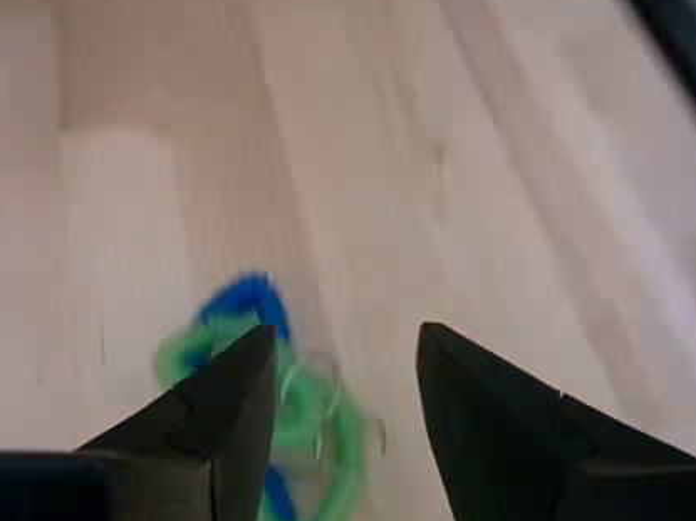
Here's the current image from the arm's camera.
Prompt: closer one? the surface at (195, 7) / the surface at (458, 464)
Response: surface at (458, 464)

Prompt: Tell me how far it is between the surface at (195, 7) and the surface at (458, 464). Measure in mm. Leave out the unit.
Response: 253

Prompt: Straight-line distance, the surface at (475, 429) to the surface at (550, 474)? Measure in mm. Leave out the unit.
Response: 19

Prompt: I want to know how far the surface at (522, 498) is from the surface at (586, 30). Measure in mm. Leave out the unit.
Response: 271

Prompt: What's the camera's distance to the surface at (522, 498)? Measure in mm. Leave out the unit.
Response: 68

